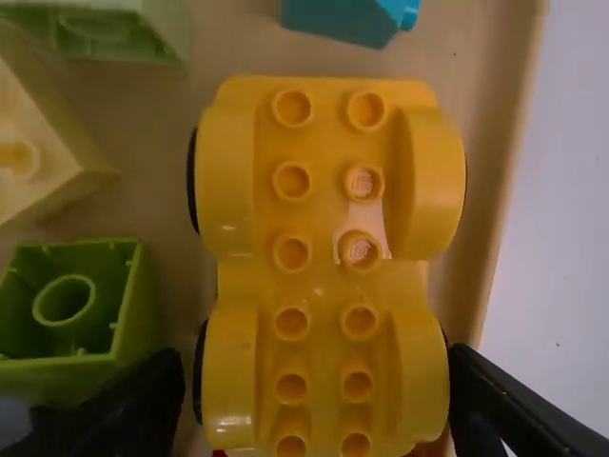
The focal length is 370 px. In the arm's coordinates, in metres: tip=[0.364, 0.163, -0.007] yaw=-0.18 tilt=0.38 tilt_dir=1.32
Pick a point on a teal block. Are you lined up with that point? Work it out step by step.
Teal block: at (332, 19)
Spot straight below the gripper: (314, 367)
Gap right in the image ~ 0.006 m
Gap up in the image ~ 0.089 m
Image right, in the arm's axes = (cos(yaw), sin(yaw)) = (cos(-0.18), sin(-0.18)) = (0.984, -0.179)
Image up, in the arm's axes = (-sin(yaw), cos(yaw)) = (0.179, 0.984)
Move = gap right * image right + gap up * image up = 0.006 * (0.984, -0.179) + 0.089 * (0.179, 0.984) = (0.022, 0.087) m
Goal = tip + move = (0.364, 0.163) + (0.022, 0.087) = (0.386, 0.250) m
Distance to move = sqrt(0.022**2 + 0.087**2) = 0.090 m
Lined up (within 0.02 m)? 0.090 >= 0.02, so no
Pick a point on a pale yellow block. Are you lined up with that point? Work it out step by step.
Pale yellow block: at (42, 161)
Spot straight below the gripper: (314, 367)
Gap right in the image ~ -0.060 m
Gap up in the image ~ 0.051 m
Image right, in the arm's axes = (cos(yaw), sin(yaw)) = (cos(-0.18), sin(-0.18)) = (0.984, -0.179)
Image up, in the arm's axes = (-sin(yaw), cos(yaw)) = (0.179, 0.984)
Move = gap right * image right + gap up * image up = -0.060 * (0.984, -0.179) + 0.051 * (0.179, 0.984) = (-0.050, 0.061) m
Goal = tip + move = (0.364, 0.163) + (-0.050, 0.061) = (0.314, 0.224) m
Distance to move = sqrt((-0.050)**2 + 0.061**2) = 0.079 m
Lined up (within 0.02 m)? 0.079 >= 0.02, so no
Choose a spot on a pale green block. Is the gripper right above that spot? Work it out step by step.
Pale green block: at (105, 29)
Spot straight below the gripper: (314, 367)
Gap right in the image ~ -0.045 m
Gap up in the image ~ 0.080 m
Image right, in the arm's axes = (cos(yaw), sin(yaw)) = (cos(-0.18), sin(-0.18)) = (0.984, -0.179)
Image up, in the arm's axes = (-sin(yaw), cos(yaw)) = (0.179, 0.984)
Move = gap right * image right + gap up * image up = -0.045 * (0.984, -0.179) + 0.080 * (0.179, 0.984) = (-0.030, 0.087) m
Goal = tip + move = (0.364, 0.163) + (-0.030, 0.087) = (0.334, 0.250) m
Distance to move = sqrt((-0.030)**2 + 0.087**2) = 0.092 m
Lined up (within 0.02 m)? 0.092 >= 0.02, so no
